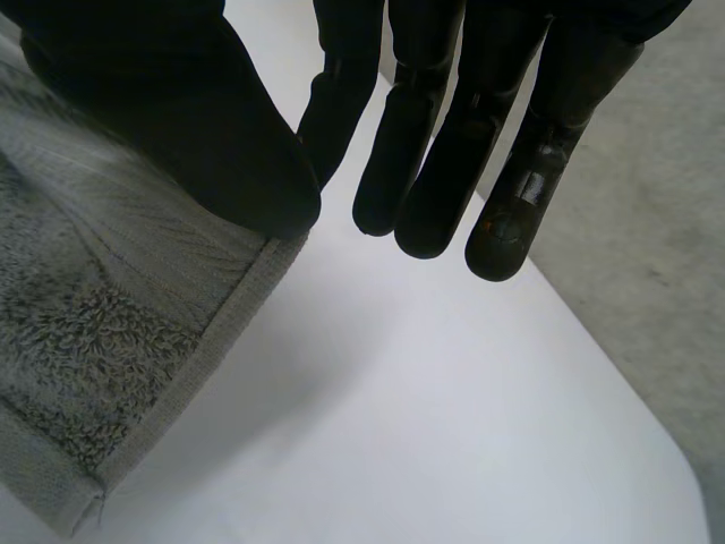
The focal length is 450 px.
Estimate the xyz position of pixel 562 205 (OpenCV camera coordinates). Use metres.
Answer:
(0.267, -0.082, 0.582)

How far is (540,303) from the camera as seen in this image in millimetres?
540

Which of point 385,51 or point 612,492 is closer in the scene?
point 612,492

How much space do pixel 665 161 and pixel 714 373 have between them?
0.870 feet

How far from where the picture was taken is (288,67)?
46.8cm

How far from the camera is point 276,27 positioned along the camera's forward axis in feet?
1.647

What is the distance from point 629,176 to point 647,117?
0.068 m

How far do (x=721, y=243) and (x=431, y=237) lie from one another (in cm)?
54.3

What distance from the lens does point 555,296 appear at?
58.3 centimetres

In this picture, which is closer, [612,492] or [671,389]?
[612,492]

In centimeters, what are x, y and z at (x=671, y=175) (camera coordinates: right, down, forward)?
(36.3, -10.8, 51.3)

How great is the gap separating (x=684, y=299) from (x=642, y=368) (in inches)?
4.15

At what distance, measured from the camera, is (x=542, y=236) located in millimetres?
604

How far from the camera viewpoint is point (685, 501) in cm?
49.7

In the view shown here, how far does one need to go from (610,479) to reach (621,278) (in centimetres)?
26.0

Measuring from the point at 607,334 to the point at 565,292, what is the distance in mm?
76

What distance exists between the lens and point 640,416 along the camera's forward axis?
1.786ft

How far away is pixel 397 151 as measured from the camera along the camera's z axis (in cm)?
14.4

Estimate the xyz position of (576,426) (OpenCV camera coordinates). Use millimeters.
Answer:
(210, 153, 427)

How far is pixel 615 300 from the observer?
0.576 m

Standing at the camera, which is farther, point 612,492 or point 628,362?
point 628,362
